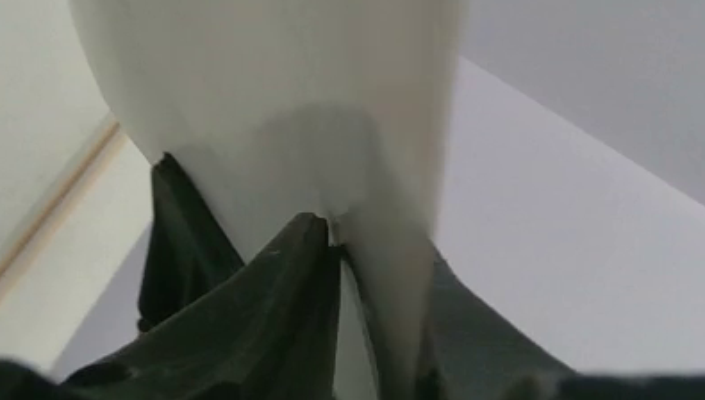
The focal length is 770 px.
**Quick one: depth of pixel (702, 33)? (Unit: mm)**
approximately 669 millimetres

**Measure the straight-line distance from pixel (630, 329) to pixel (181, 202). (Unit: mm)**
approximately 882 millimetres

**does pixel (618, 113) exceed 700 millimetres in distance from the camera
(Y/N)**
Y

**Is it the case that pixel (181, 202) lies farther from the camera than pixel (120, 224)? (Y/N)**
N

